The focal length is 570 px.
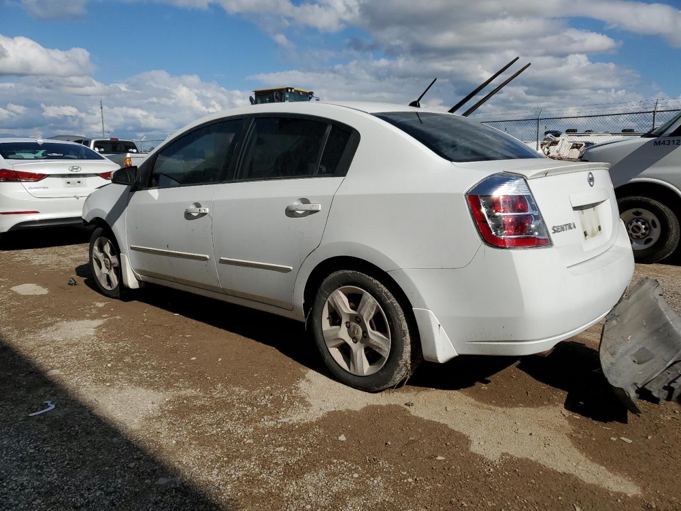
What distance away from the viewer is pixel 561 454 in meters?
2.65

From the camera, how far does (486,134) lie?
3.61m

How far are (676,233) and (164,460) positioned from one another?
5941 millimetres

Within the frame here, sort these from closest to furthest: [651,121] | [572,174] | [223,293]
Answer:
1. [572,174]
2. [223,293]
3. [651,121]

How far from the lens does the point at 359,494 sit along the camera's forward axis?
7.73 ft

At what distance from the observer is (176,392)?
3354mm

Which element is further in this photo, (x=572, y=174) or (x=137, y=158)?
(x=137, y=158)

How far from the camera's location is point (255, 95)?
90.1ft

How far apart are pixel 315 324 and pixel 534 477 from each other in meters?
1.50

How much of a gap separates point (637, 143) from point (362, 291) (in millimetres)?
4875

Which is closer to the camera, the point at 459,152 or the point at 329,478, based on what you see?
the point at 329,478

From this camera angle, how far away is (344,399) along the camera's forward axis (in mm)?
3219

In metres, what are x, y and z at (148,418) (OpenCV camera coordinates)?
(-1.02, 0.87, 3.02)

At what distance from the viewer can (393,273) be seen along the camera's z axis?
116 inches

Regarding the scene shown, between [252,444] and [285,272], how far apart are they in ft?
3.67

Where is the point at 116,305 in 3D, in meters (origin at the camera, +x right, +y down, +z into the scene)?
(-2.06, 0.46, 5.21)

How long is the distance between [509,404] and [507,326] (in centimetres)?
72

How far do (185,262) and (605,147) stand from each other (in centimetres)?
521

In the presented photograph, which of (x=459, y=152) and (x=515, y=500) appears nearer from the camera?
(x=515, y=500)

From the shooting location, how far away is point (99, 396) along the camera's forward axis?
10.8 feet

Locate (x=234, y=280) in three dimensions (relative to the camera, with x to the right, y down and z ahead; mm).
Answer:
(-726, 169, 3871)

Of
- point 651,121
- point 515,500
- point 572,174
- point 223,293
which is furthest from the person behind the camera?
point 651,121

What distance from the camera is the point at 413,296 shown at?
2900 mm
